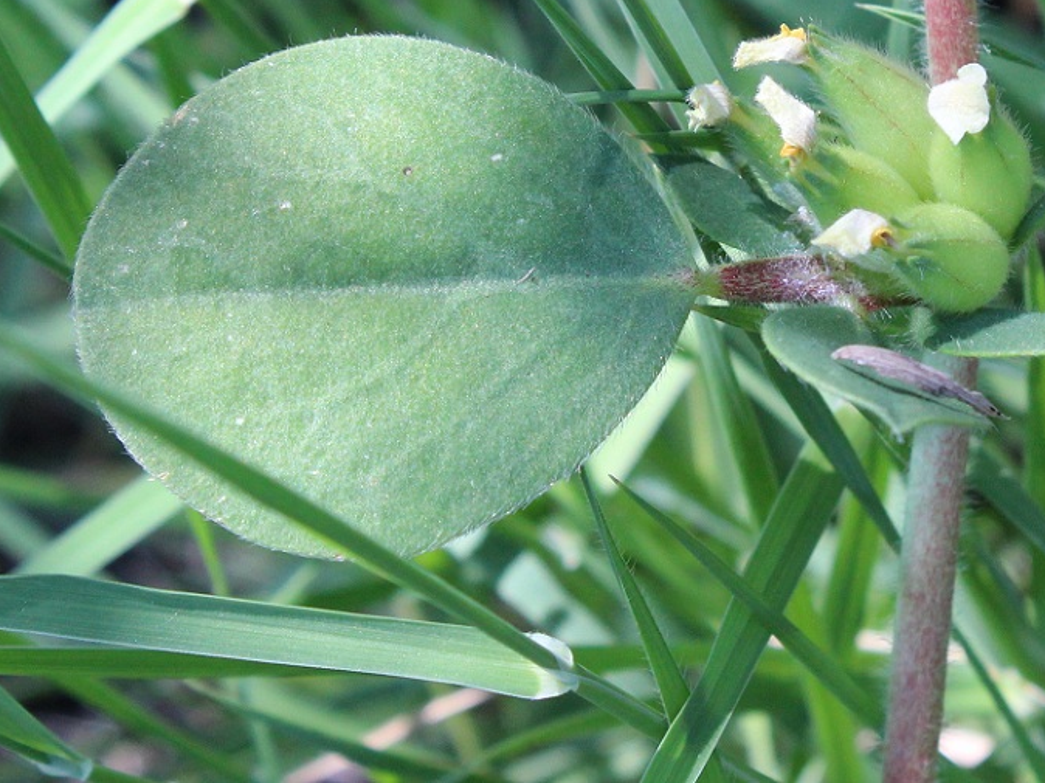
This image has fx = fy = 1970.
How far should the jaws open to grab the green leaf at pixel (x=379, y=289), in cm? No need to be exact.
3

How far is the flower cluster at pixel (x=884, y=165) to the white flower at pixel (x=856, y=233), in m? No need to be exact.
0.01

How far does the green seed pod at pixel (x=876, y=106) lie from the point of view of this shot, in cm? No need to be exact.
12

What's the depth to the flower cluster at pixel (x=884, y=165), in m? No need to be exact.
0.12

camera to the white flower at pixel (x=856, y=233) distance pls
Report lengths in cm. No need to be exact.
11

